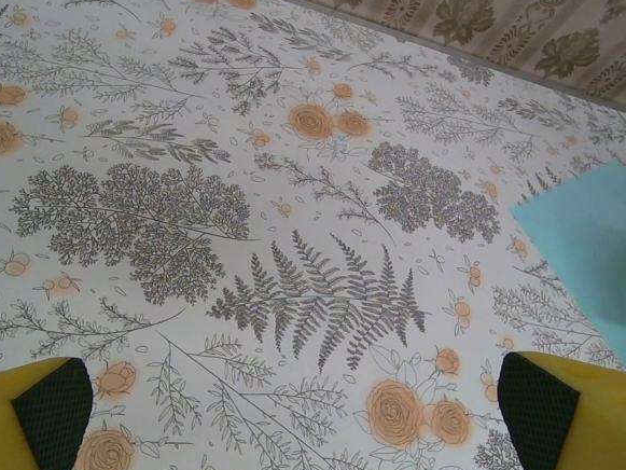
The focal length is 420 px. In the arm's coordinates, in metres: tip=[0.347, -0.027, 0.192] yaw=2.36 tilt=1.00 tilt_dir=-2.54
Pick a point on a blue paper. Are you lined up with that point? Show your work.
Blue paper: pixel (574, 223)
Going straight down, the gripper lands at: (208, 428)
Error right in the picture: about 0.333 m
Error up in the picture: about 0.177 m
Picture right, in the arm's axes = (cos(yaw), sin(yaw)) = (cos(2.36), sin(2.36)) = (-0.710, 0.704)
Picture up, in the arm's axes = (-sin(yaw), cos(yaw)) = (-0.704, -0.710)
Move = error right * picture right + error up * picture up = 0.333 * (-0.710, 0.704) + 0.177 * (-0.704, -0.710) = (-0.361, 0.109) m
Goal = tip + move = (0.347, -0.027) + (-0.361, 0.109) = (-0.014, 0.082) m
Length of the move = sqrt((-0.361)^2 + 0.109^2) = 0.377 m
Lined up (within 0.02 m)? 0.377 >= 0.02, so no
